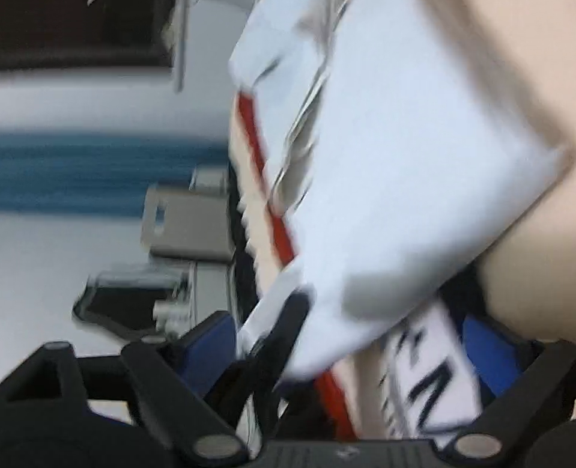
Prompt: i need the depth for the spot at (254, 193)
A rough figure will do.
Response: It's roughly 0.58 meters from the lens.

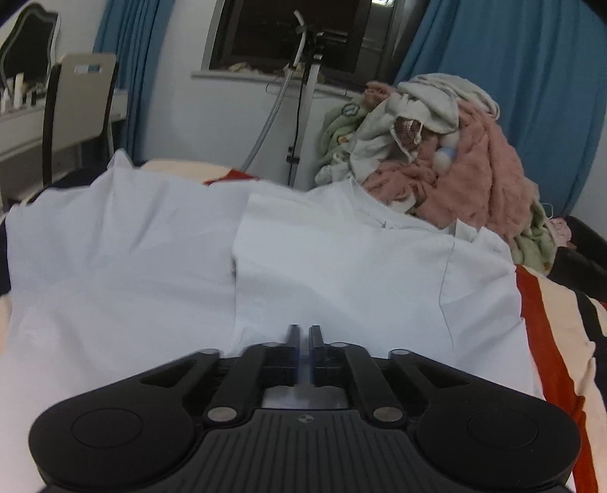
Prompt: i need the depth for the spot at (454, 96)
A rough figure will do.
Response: It's roughly 0.80 meters from the lens.

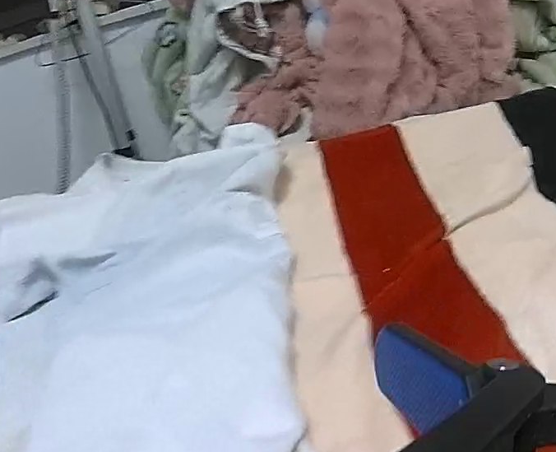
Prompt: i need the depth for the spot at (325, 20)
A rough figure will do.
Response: It's roughly 1.20 meters from the lens.

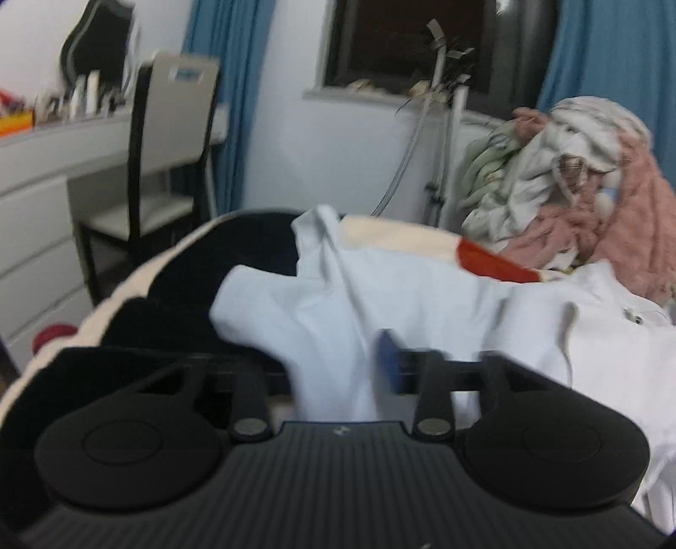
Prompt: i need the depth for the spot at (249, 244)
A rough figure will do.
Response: It's roughly 0.23 meters from the lens.

